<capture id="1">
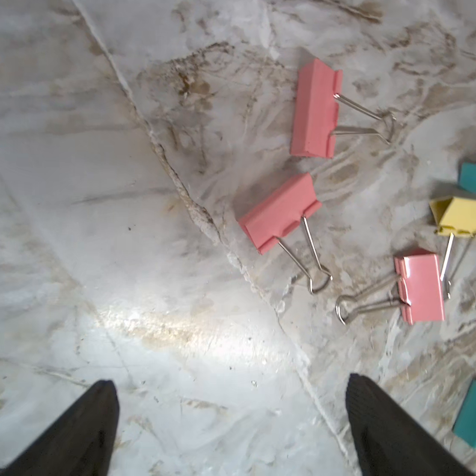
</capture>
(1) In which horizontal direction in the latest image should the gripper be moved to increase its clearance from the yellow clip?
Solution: Left.
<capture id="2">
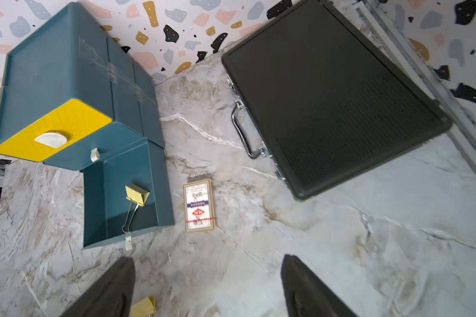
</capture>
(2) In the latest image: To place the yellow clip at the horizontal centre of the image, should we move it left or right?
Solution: Right.
